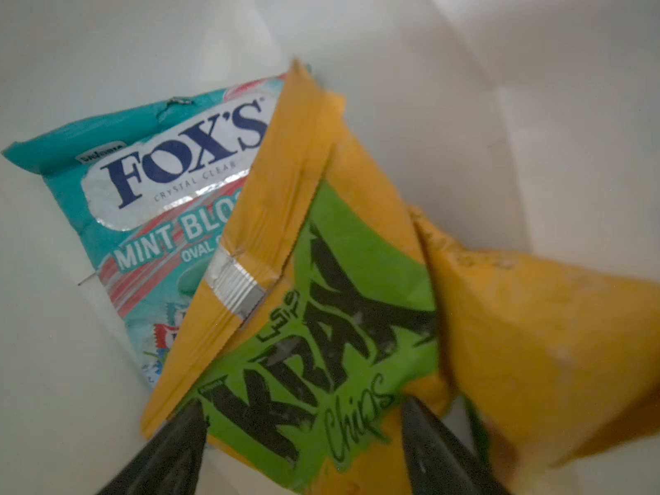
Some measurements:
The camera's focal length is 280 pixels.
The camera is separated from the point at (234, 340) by 4 in.
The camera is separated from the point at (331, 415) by 4 in.
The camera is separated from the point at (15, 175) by 5 in.
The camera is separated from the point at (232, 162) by 5 in.
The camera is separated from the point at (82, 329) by 5 in.
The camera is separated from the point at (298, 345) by 4 in.
